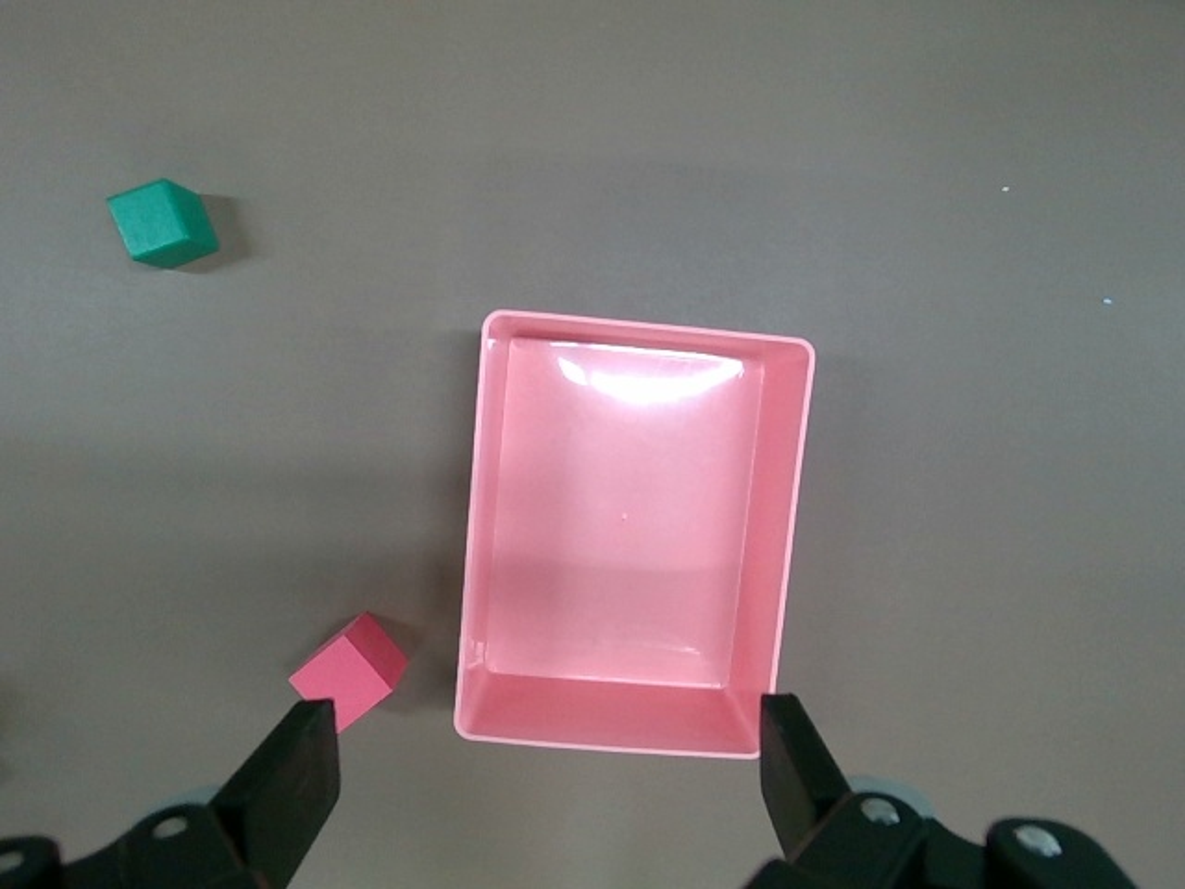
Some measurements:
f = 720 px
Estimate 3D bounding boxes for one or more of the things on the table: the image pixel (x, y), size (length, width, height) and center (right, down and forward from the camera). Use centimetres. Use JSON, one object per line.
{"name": "green cube", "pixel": [162, 225], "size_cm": [5.8, 5.7, 5.1], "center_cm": [-33.2, -17.2, 56.7]}

